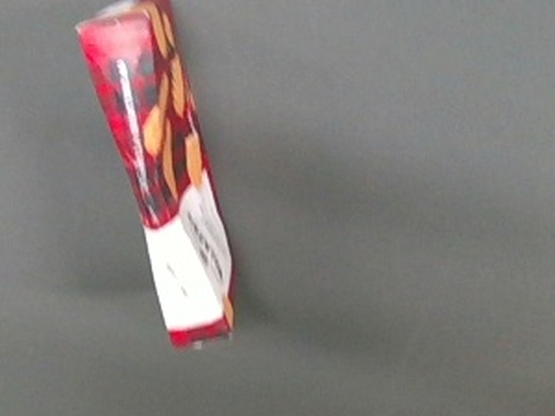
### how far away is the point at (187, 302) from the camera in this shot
45.7 cm

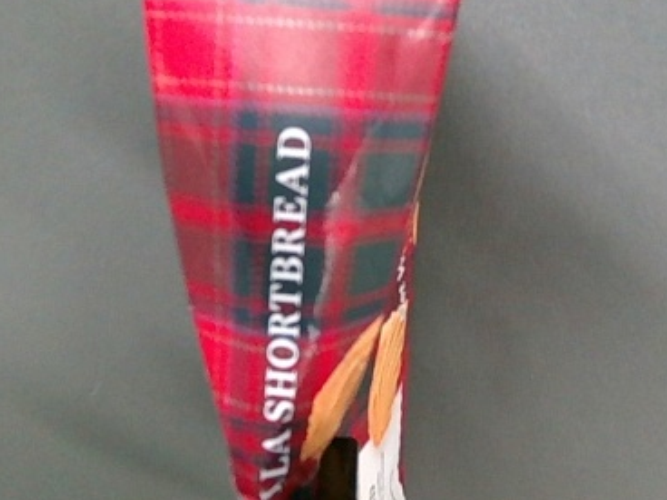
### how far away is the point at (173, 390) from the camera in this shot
26.9 cm

